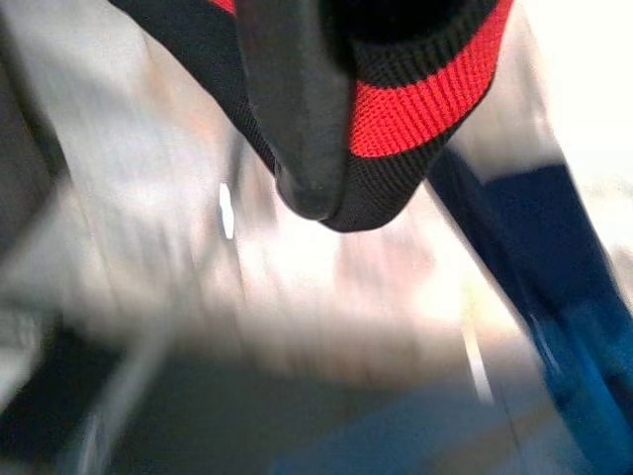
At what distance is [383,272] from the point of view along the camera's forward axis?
3.312 feet

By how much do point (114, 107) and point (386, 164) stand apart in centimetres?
92.4

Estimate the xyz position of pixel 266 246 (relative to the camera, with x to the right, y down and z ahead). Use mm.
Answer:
(-126, 10, 994)

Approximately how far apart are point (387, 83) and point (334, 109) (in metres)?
0.011

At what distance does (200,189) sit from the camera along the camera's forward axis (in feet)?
3.025

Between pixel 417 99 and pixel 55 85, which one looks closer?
pixel 417 99

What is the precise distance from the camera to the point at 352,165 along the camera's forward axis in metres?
0.075

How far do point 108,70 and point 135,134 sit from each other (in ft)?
0.424

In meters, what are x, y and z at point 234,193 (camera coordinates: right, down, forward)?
(-0.126, -0.076, 0.613)

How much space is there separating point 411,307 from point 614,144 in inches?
22.37

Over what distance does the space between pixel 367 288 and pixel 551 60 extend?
623 mm

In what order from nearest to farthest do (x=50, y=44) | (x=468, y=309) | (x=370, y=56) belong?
(x=370, y=56) → (x=50, y=44) → (x=468, y=309)

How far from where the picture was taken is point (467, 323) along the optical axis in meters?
1.087

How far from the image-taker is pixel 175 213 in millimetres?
966

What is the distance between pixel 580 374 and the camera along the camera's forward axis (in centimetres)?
25.0

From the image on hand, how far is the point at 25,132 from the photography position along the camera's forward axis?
0.804 metres

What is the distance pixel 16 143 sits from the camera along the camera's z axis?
78.5cm

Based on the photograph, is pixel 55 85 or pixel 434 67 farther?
pixel 55 85

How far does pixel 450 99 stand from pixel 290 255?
0.943m

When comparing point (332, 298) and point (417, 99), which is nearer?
point (417, 99)

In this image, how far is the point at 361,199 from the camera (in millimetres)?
84

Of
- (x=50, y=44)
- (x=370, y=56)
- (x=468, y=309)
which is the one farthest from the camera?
(x=468, y=309)

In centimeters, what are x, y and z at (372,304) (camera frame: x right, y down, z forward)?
(14.7, 16.5, 107.6)
